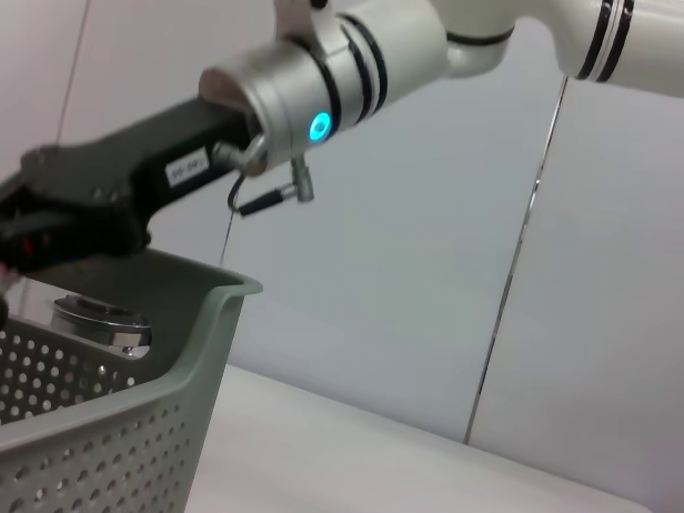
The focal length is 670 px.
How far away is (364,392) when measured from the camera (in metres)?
0.878

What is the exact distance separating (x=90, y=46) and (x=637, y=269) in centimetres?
67.2

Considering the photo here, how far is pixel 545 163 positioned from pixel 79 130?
547mm

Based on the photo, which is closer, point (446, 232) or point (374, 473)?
point (374, 473)

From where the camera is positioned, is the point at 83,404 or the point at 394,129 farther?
the point at 394,129

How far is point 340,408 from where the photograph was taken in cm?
84.2

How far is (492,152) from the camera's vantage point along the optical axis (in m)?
0.837

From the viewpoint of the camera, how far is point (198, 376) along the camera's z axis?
0.279m

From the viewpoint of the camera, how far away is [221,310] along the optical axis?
283mm

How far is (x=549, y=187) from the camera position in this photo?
81.8 cm

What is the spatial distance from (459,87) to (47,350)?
0.616 m

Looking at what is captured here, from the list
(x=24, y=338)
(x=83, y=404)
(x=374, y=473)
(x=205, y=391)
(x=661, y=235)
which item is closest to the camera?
(x=83, y=404)

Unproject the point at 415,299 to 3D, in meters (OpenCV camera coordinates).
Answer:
(0.094, 0.055, 0.860)

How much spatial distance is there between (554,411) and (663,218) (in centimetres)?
25.8

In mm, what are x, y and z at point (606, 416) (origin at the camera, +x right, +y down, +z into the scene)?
(309, 188, 797)

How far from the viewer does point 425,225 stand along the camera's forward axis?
0.858m

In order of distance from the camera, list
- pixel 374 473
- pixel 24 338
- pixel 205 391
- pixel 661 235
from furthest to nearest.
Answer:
pixel 661 235, pixel 374 473, pixel 24 338, pixel 205 391

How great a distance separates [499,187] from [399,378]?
0.271 m

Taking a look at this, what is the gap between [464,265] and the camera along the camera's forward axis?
84.4 centimetres

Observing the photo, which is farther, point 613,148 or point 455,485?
point 613,148

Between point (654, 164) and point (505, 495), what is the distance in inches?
16.14

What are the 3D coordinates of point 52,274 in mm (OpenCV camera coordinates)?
(-167, 11, 393)

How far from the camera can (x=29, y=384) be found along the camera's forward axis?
15.49 inches
